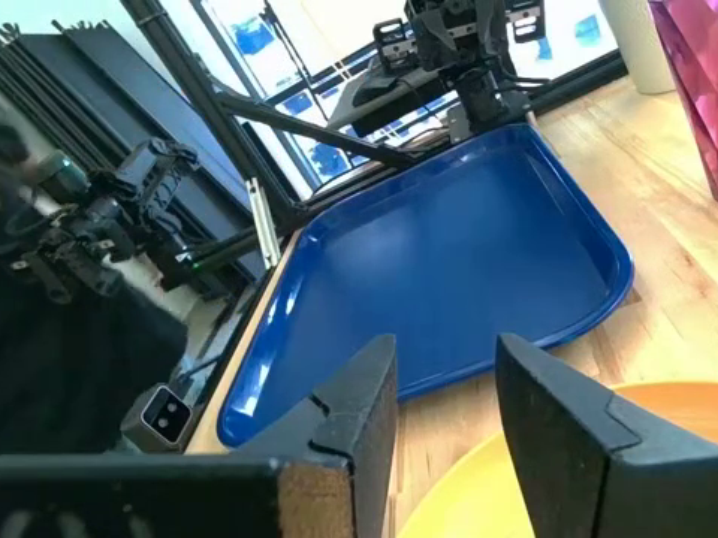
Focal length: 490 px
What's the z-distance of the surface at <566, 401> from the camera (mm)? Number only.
70

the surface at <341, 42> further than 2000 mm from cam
yep

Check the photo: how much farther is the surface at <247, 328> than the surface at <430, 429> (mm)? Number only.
288

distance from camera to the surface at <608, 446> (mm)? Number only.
58

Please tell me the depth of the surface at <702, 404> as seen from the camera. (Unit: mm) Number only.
207

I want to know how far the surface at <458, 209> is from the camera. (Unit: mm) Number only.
567

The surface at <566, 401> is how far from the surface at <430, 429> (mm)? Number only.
263

